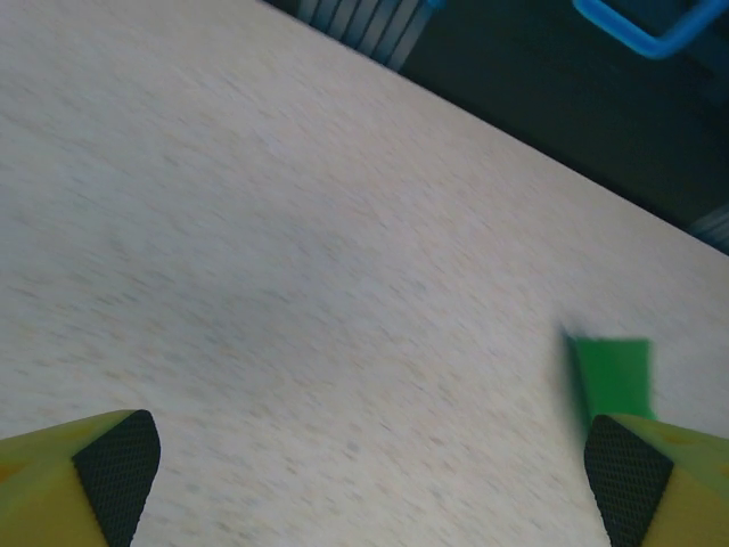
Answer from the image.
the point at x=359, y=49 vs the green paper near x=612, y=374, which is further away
Probably the point at x=359, y=49.
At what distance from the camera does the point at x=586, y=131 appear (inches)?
Somewhere near 21.3 inches.
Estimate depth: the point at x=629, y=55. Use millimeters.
465 millimeters from the camera.
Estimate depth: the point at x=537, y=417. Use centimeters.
That's 35.1 centimeters.
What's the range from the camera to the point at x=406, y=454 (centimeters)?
It's about 28.8 centimeters away.
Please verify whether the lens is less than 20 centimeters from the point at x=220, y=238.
No
